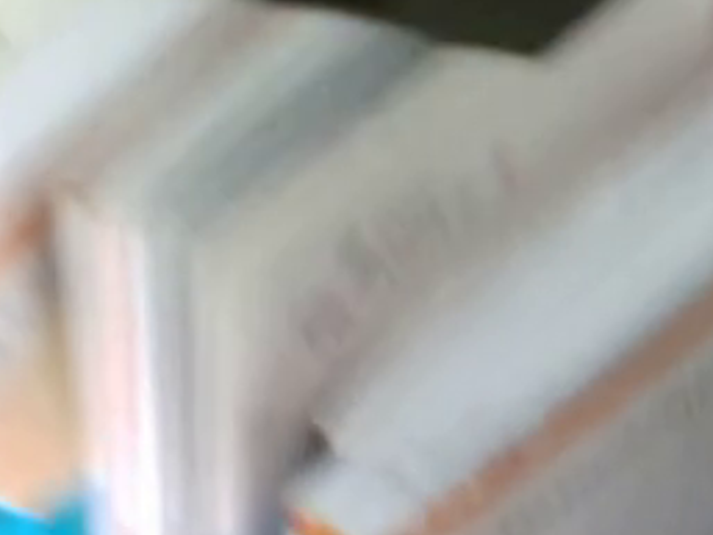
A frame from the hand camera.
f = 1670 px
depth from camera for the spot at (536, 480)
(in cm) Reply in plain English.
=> 26.4 cm, roughly.
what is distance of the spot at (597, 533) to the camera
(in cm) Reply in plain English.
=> Estimated at 29.3 cm.
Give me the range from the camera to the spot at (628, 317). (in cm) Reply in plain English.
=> Somewhere near 26.9 cm.
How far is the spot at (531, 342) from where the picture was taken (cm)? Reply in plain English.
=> The depth is 26.5 cm.
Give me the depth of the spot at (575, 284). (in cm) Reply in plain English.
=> The spot at (575, 284) sits about 27.3 cm away.
